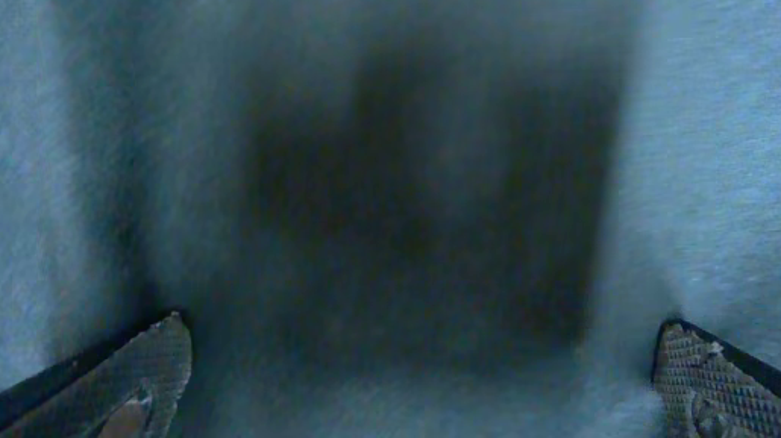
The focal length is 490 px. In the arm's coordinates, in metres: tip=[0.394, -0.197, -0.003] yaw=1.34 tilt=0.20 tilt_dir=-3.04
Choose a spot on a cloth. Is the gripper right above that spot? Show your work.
Cloth: at (440, 132)
Spot straight below the gripper: (422, 330)
Offset right in the picture ≈ 0.003 m
Offset up in the picture ≈ 0.041 m
Picture right, in the arm's axes = (cos(yaw), sin(yaw)) = (cos(1.34), sin(1.34)) = (0.229, 0.973)
Picture up, in the arm's axes = (-sin(yaw), cos(yaw)) = (-0.973, 0.229)
Move = offset right × picture right + offset up × picture up = 0.003 × (0.229, 0.973) + 0.041 × (-0.973, 0.229) = (-0.039, 0.012) m
New position = tip + move = (0.394, -0.197) + (-0.039, 0.012) = (0.355, -0.185) m
Distance to move = √((-0.039)² + 0.012²) = 0.041 m
Lined up (within 0.02 m)? 0.041 ≥ 0.02, so no
